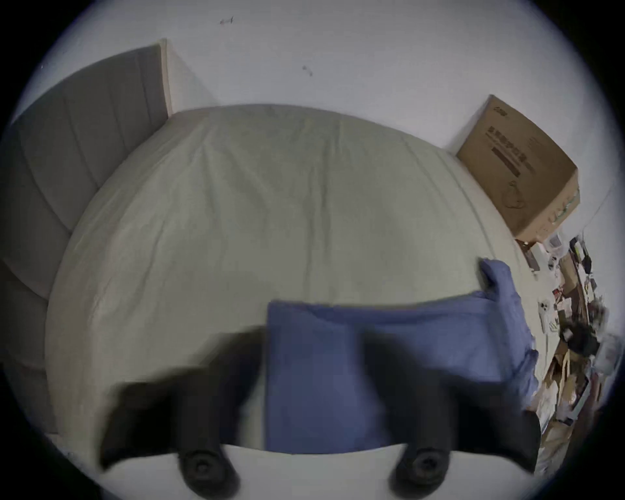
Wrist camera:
Q: Estimate how far point <436, 212> lies from point <465, 169> in the physical scene.
A: 713 millimetres
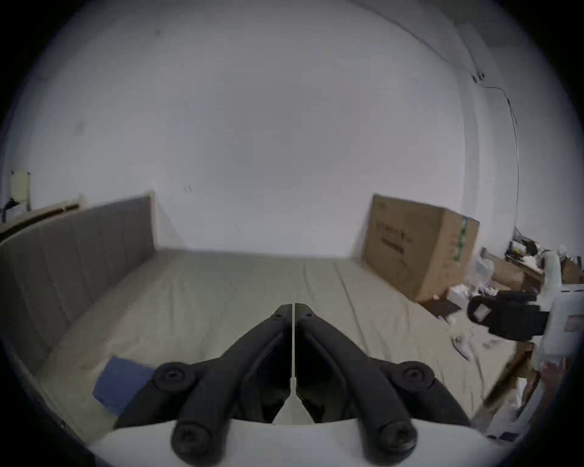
Q: Estimate how far point <343, 160> lies from point <155, 162> in the physical scene.
A: 1247 millimetres
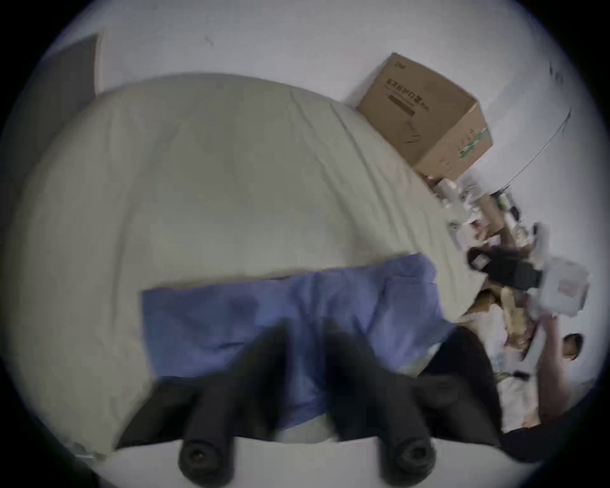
Q: Estimate how far point <369, 223> lies from point <449, 196> in the physical scene.
A: 855 millimetres
